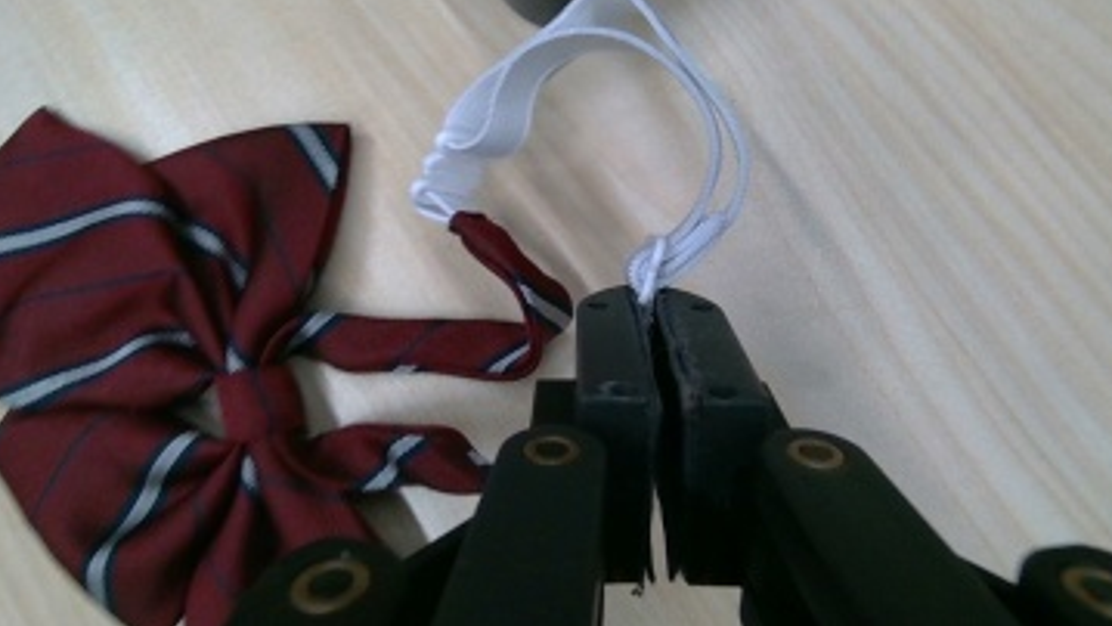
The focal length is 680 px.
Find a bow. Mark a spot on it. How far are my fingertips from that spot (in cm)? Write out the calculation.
Where the fingertips would meet: at (628, 330), depth ≈ 11.2 cm
Bow: at (119, 271), depth ≈ 14.9 cm
Forward = object depth - fingertip depth = 14.9 - 11.2 = 3.7 cm
Right of the fingertips ≈ -11.0 cm
Down from the fingertips ≈ -1.1 cm
Straight-line distance = √(forward² + right² + down²) = √(3.7² + (-11.0)² + (-1.1)²) = 11.7 cm
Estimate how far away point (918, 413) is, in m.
0.161
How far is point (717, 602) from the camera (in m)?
0.157
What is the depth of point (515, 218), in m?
0.166
